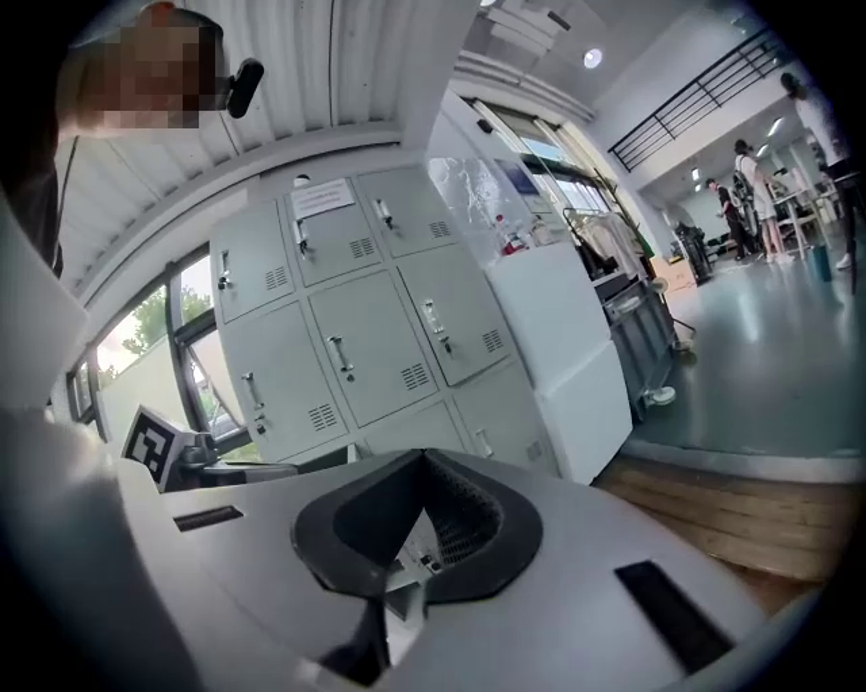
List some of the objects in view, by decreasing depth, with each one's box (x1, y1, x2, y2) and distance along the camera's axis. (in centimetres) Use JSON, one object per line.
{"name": "clear plastic bottle", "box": [497, 215, 529, 255], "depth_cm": 80.6}
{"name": "white cabinet", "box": [487, 243, 610, 391], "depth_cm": 70.7}
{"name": "gray metal locker", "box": [359, 166, 457, 257], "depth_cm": 67.4}
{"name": "white cabinet", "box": [537, 341, 632, 484], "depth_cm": 66.7}
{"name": "gray metal locker", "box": [399, 245, 513, 385], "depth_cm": 66.4}
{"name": "gray metal locker", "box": [455, 362, 556, 474], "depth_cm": 65.4}
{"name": "gray metal locker", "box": [365, 401, 465, 454], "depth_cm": 59.7}
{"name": "gray metal locker", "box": [286, 196, 382, 287], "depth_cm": 58.7}
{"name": "gray metal locker", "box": [310, 272, 437, 426], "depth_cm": 58.3}
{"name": "white cabinet", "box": [211, 161, 555, 473], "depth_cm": 58.2}
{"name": "gray metal locker", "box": [222, 303, 346, 462], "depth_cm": 50.4}

